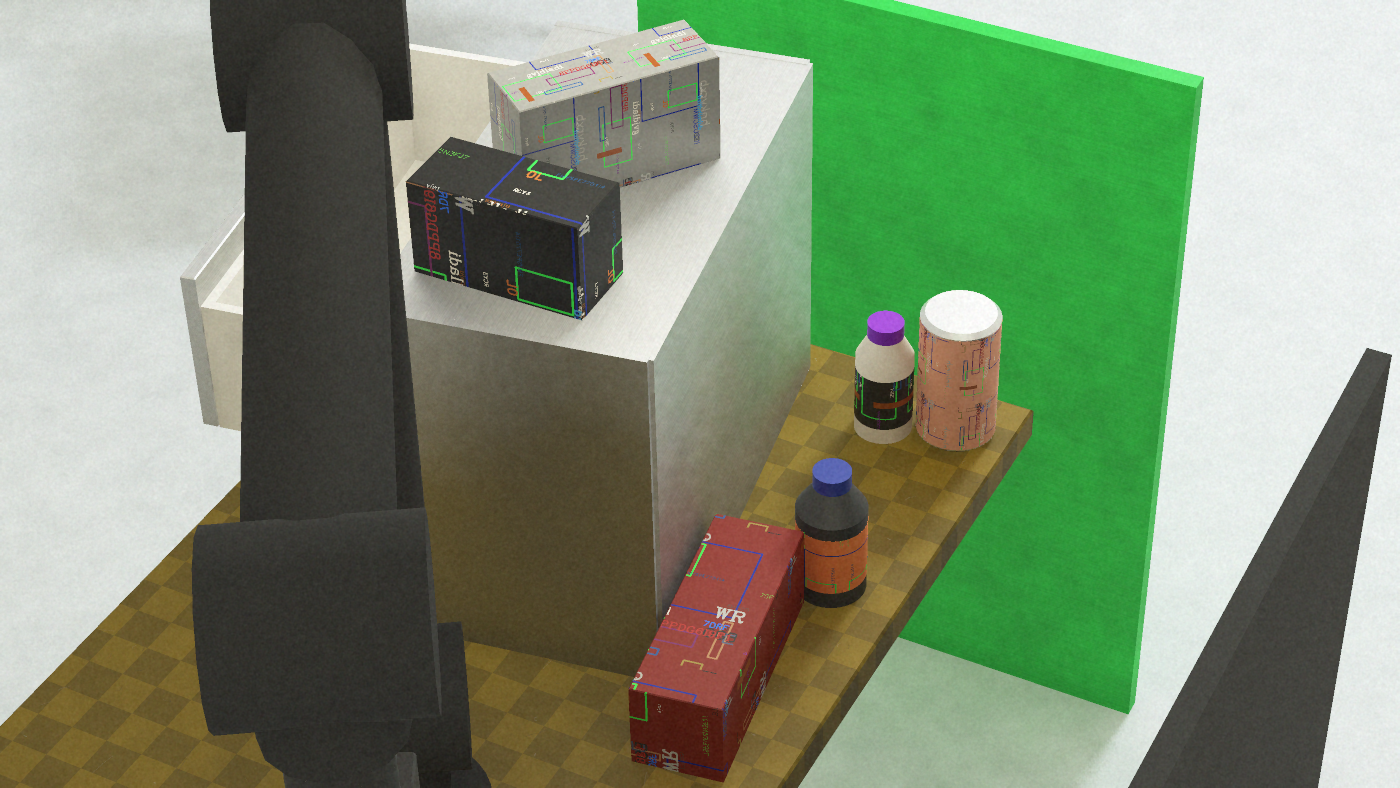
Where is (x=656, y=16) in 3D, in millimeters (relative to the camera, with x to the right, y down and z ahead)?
(-42, -367, 2783)

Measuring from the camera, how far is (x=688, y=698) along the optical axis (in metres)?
2.025

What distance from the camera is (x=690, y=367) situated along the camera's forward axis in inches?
80.83

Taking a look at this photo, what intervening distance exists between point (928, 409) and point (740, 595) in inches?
11.91

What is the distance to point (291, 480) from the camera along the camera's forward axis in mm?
1385

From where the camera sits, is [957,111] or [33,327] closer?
[957,111]

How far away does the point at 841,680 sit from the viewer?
214.2 centimetres

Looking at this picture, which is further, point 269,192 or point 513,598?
point 513,598

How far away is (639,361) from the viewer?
6.412 ft

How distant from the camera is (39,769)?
2.084 m

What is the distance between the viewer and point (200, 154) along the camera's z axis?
152.99 inches

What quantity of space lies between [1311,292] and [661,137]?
1.696 meters

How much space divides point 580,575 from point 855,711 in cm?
99.4

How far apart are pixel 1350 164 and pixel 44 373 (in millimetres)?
1724

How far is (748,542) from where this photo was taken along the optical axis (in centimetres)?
215.3

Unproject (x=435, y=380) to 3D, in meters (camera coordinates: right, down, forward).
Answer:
(-0.187, -0.010, 2.025)

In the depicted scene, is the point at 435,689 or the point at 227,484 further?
the point at 227,484

